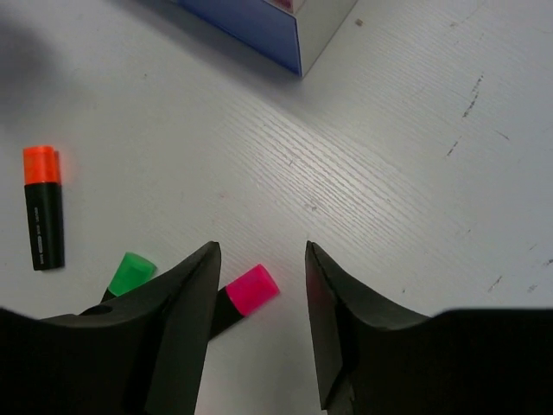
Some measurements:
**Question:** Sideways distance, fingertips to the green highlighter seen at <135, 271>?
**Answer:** 10.4 cm left.

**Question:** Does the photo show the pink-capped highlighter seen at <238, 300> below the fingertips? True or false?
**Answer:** True.

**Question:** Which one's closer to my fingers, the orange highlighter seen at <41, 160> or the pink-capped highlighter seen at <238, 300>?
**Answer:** The pink-capped highlighter.

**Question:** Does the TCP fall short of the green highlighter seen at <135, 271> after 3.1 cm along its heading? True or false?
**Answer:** True.

